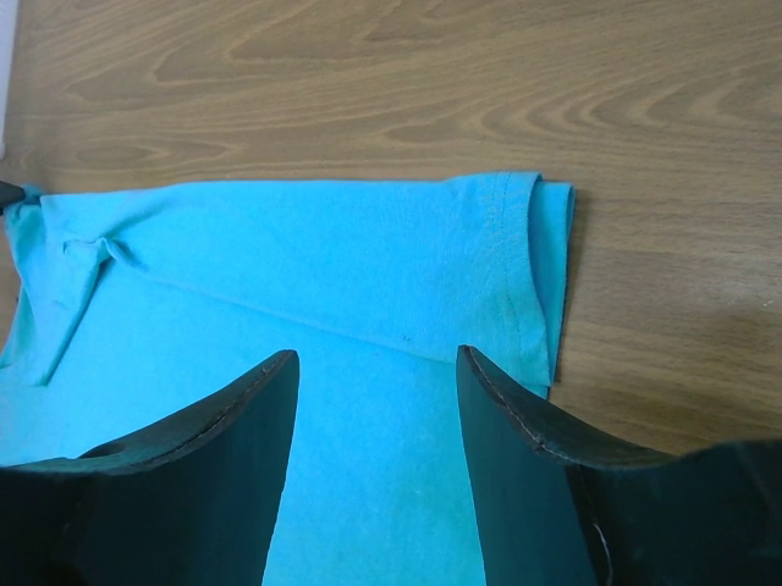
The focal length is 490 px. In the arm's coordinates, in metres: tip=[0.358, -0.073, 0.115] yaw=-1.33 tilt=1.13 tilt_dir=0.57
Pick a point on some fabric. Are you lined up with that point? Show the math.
Fabric: pixel (161, 292)
Spot straight below the gripper: (491, 362)
Offset right in the picture ~ -0.274 m
Offset up in the picture ~ 0.060 m
Picture right, in the arm's axes = (cos(yaw), sin(yaw)) = (cos(-1.33), sin(-1.33)) = (0.238, -0.971)
Picture up, in the arm's axes = (-sin(yaw), cos(yaw)) = (0.971, 0.238)
Move = offset right * picture right + offset up * picture up = -0.274 * (0.238, -0.971) + 0.060 * (0.971, 0.238) = (-0.007, 0.280) m
New position = tip + move = (0.358, -0.073) + (-0.007, 0.280) = (0.351, 0.207) m
Distance to move = sqrt((-0.007)**2 + 0.280**2) = 0.280 m
Lined up (within 0.02 m)? 0.280 >= 0.02, so no
